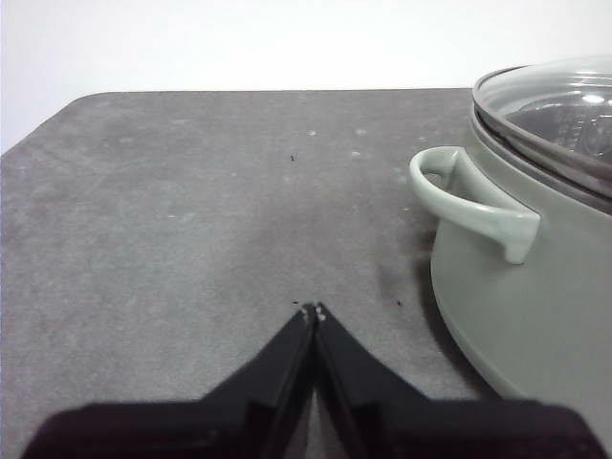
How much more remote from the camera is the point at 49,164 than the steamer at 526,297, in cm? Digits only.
30.3
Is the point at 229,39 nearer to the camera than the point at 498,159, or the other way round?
point at 498,159
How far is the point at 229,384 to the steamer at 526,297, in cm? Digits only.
15.3
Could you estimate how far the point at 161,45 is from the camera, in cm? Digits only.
69.6
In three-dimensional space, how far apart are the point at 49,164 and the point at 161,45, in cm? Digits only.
30.4
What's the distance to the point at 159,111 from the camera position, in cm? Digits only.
65.4
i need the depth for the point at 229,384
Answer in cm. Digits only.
8.5
